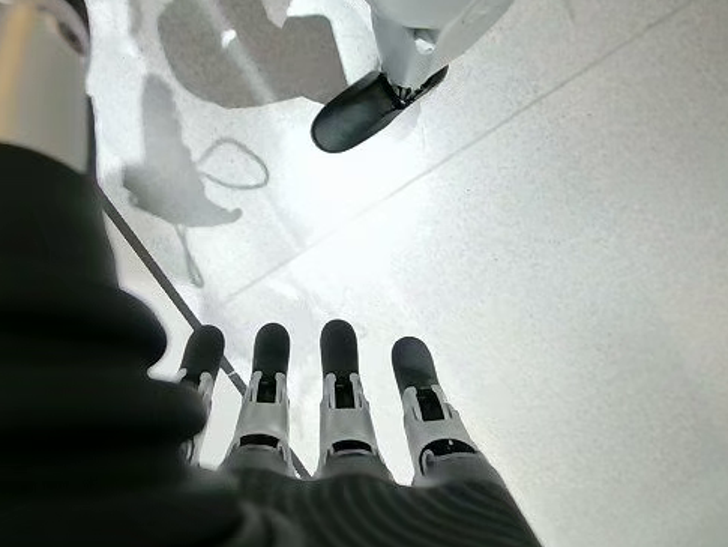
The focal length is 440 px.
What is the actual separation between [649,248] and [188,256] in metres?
0.536

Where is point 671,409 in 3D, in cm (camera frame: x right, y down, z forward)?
(37.7, 17.0, 63.2)

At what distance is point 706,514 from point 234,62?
83.1 centimetres

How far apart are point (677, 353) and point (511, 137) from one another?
33.8 centimetres

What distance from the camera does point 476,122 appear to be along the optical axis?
1.716 ft

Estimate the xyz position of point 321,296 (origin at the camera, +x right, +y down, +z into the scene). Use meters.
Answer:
(-0.052, 0.028, 0.542)

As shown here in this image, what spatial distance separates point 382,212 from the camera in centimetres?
53.0

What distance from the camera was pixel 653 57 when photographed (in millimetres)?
533

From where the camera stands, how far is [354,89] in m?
0.469

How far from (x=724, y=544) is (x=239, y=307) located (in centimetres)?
73.6

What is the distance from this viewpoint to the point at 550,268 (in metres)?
0.571

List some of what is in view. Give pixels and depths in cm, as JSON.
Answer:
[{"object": "pale floor", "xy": [620, 290], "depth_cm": 58.9}]

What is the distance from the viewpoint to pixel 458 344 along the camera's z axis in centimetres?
57.6

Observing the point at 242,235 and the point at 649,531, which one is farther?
the point at 649,531

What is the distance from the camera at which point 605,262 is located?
22.79 inches

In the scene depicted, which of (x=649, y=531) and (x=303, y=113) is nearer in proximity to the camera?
(x=303, y=113)

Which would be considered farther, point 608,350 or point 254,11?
point 608,350

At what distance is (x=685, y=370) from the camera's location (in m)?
0.623
